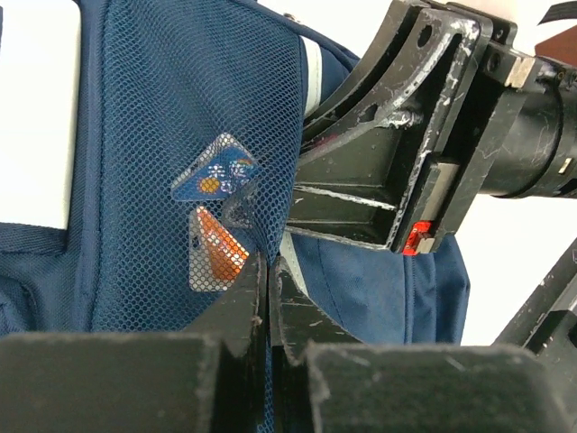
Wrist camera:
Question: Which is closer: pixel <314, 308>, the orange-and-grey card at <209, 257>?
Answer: pixel <314, 308>

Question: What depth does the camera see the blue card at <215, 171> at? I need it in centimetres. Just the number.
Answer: 17.4

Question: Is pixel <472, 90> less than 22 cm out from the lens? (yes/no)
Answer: yes

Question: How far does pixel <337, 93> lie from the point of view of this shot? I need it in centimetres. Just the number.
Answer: 18.4

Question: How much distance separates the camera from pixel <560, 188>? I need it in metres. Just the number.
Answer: 0.183

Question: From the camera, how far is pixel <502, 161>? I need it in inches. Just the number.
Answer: 6.5

